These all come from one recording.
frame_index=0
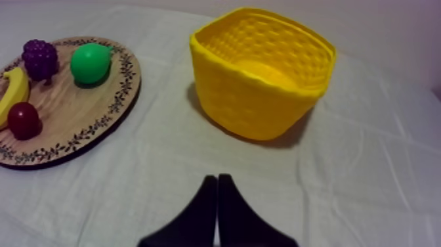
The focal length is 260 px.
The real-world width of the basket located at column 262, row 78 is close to 16 centimeters.
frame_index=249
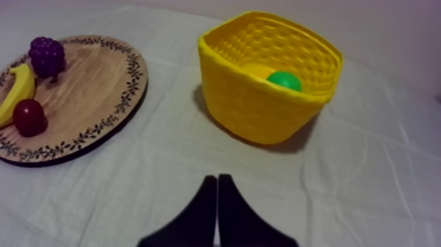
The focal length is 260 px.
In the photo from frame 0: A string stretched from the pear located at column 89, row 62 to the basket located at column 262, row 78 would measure 25 centimeters.
